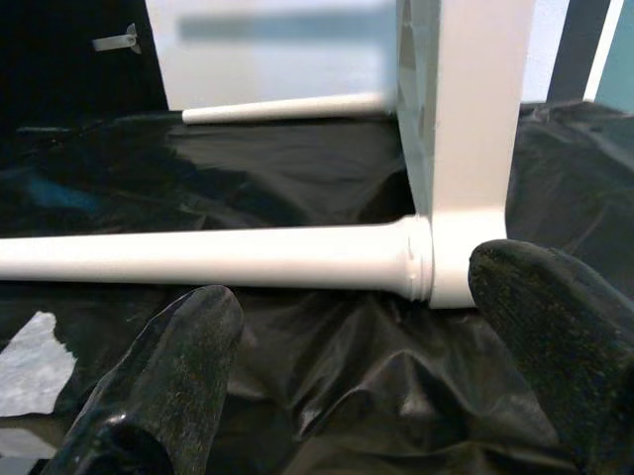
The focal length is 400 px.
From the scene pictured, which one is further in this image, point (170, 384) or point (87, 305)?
point (87, 305)

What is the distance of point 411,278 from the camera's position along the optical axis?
19.9cm

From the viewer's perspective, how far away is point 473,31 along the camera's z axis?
0.166 m

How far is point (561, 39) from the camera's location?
74.5 centimetres

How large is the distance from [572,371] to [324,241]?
0.151 m

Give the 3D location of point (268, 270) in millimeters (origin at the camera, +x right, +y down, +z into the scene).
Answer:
(-26, 20, 212)

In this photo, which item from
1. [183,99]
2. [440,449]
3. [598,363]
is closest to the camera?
[598,363]

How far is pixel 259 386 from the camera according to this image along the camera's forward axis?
17.6 centimetres

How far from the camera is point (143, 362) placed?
0.064m

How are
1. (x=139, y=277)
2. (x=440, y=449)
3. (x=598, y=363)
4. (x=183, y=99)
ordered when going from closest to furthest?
(x=598, y=363)
(x=440, y=449)
(x=139, y=277)
(x=183, y=99)

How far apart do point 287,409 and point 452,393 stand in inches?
2.84

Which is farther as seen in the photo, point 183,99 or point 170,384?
point 183,99

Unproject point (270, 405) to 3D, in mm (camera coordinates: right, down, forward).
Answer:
(-20, 74, 171)

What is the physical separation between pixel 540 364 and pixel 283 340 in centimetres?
13.9

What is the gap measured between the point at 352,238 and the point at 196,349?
0.143 metres

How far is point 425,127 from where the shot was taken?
20.0cm

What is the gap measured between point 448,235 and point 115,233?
0.824ft

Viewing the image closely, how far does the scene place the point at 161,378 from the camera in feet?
0.205

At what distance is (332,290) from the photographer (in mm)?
225

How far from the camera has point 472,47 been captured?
0.553ft

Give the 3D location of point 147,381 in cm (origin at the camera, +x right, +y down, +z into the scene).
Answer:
(-2.6, 2.3, 6.1)

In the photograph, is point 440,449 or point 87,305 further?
point 87,305

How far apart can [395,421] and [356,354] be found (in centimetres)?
3.4
